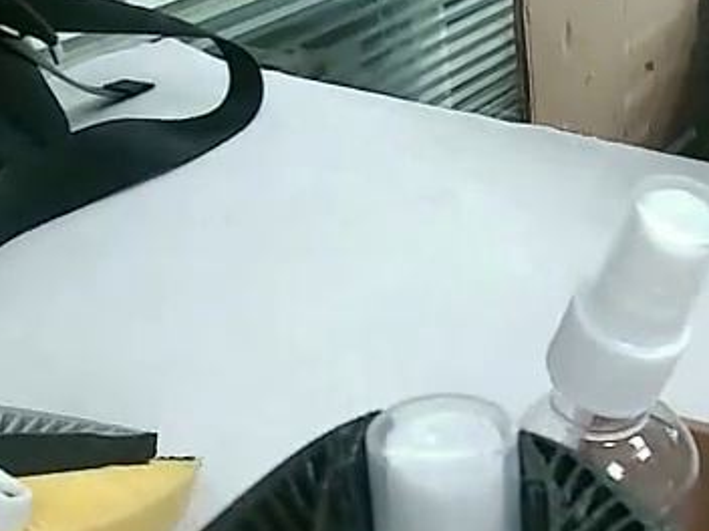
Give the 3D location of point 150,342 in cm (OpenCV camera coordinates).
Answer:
(-8.2, 3.2, 38.1)

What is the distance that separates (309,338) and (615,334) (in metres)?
0.23

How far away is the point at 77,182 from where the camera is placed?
51.6 centimetres

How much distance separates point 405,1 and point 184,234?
29.06 inches

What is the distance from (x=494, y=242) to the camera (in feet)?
1.37

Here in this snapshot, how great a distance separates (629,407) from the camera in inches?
6.25

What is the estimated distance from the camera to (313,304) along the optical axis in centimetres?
39.1

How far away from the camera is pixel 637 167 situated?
18.21 inches

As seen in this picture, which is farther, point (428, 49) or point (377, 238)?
point (428, 49)

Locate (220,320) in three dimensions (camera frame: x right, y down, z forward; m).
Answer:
(-0.055, 0.023, 0.388)

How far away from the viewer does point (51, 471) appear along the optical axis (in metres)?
0.20

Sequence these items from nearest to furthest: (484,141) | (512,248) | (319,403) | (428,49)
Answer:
(319,403) < (512,248) < (484,141) < (428,49)

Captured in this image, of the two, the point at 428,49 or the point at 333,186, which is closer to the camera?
the point at 333,186

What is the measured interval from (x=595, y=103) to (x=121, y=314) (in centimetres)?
103.6

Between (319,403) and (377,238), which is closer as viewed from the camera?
(319,403)

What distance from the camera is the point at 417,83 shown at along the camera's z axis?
1.17m

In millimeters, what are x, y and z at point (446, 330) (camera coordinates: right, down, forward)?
(37, 26, 365)

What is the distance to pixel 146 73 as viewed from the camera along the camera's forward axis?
0.69m

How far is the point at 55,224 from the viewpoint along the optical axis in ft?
1.55

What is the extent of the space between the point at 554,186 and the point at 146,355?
21.6 centimetres

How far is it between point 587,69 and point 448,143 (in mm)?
823

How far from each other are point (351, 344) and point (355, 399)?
3.3 centimetres

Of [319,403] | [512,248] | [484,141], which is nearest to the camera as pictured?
[319,403]
